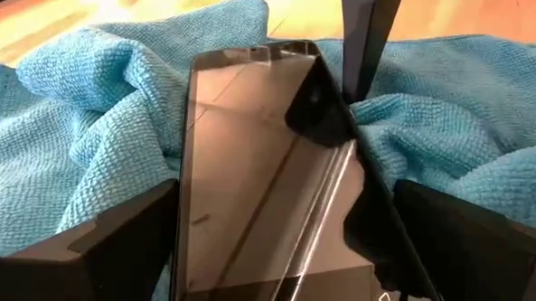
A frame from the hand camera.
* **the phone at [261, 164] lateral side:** left
